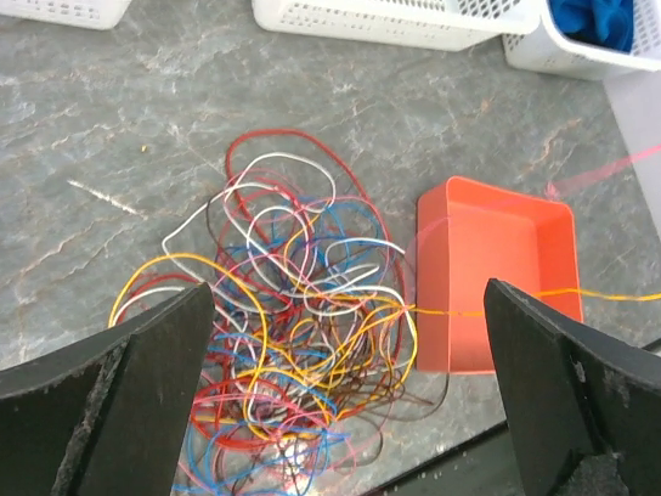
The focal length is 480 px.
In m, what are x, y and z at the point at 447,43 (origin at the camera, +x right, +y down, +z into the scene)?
(0.142, -0.248, 0.562)

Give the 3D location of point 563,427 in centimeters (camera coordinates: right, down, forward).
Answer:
(4.6, 3.6, 9.3)

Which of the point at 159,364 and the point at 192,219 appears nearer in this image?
the point at 159,364

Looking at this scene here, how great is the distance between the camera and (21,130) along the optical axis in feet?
1.297

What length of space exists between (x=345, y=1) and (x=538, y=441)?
1.351 ft

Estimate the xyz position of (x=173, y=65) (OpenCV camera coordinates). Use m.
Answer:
(-0.150, -0.175, 0.456)

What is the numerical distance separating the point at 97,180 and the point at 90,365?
36.7 centimetres

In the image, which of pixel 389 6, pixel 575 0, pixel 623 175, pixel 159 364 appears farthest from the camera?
pixel 623 175

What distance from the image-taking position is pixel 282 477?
0.418m

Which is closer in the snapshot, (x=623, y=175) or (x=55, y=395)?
(x=55, y=395)

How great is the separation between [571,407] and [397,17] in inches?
17.10

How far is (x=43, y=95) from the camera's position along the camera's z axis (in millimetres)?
407

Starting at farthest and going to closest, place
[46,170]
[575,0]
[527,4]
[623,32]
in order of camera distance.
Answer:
1. [623,32]
2. [575,0]
3. [527,4]
4. [46,170]

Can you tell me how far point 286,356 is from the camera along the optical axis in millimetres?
400

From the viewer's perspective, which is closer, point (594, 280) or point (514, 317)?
point (514, 317)

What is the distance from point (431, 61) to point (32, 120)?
44.0 centimetres

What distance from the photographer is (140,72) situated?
44.2 centimetres

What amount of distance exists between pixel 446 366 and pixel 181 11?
429 mm

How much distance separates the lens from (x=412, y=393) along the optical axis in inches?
19.01

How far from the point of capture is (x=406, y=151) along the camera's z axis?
1.782 feet

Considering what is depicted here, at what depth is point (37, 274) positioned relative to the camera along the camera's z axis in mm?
380

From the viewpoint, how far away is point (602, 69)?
653 millimetres

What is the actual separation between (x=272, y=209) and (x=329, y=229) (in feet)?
0.201
